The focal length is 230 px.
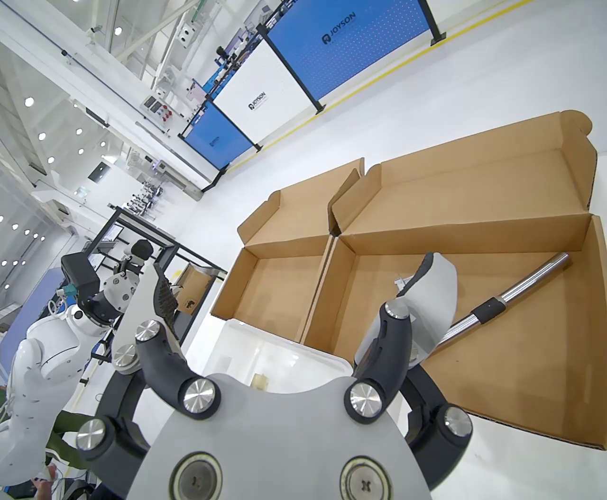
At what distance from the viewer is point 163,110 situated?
3.526 metres

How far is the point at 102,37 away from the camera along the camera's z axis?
3.246 m

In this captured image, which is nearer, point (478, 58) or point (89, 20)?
point (478, 58)

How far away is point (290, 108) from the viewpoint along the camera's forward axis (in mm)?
3156

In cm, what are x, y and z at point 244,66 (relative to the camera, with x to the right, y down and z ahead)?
(-60.9, -225.9, 283.1)

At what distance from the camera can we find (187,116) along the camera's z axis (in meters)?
3.951

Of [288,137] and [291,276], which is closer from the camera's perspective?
[291,276]

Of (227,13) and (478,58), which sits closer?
(478,58)

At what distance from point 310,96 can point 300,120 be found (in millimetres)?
410

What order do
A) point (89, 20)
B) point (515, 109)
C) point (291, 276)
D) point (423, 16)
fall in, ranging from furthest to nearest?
point (89, 20), point (423, 16), point (515, 109), point (291, 276)

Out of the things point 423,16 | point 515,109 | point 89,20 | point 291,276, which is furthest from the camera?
point 89,20

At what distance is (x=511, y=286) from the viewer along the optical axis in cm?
26.1

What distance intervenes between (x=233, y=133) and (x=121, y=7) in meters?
2.740

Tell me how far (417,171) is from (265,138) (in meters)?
3.759

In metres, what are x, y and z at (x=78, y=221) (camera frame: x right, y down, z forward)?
(-4.279, -0.419, 4.411)

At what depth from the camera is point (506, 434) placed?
0.660 ft

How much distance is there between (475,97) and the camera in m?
1.330

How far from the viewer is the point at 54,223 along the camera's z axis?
4.375 metres

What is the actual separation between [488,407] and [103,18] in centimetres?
566.3

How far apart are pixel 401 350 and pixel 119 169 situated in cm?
610.8

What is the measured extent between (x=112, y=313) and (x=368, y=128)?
85.56 inches

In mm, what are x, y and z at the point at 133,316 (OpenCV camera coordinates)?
(-65, 30, 92)

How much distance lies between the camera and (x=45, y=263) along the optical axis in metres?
4.227
